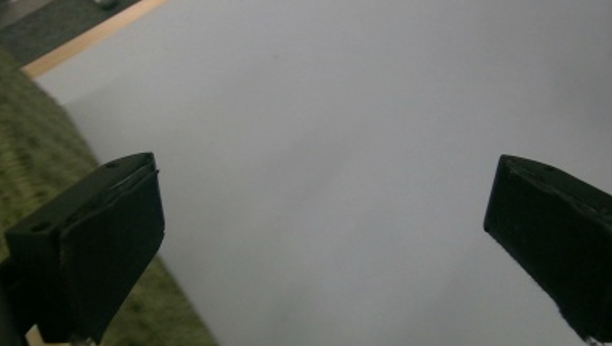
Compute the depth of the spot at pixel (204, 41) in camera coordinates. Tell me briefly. 0.313 metres, roughly.
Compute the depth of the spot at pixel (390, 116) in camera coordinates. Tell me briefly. 0.279 metres, roughly.
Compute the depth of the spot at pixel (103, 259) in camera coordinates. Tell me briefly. 0.066 metres, roughly.
